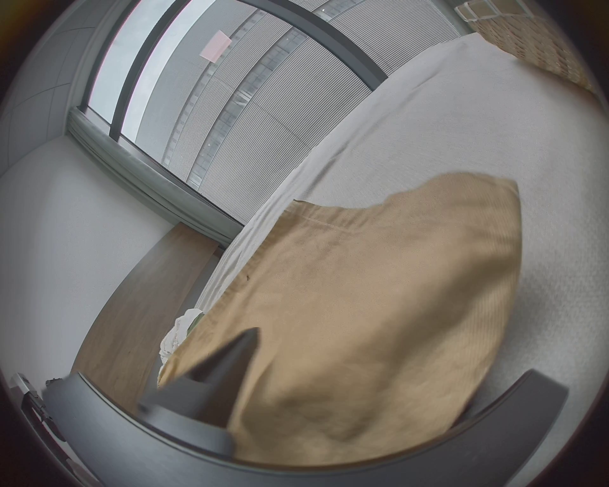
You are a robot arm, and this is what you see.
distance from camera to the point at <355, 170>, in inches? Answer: 7.0 in
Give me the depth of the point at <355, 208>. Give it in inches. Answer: 5.2 in
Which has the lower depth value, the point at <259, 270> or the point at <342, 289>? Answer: the point at <342, 289>
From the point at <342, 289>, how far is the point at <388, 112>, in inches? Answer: 11.3 in
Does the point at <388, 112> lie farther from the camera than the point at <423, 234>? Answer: yes
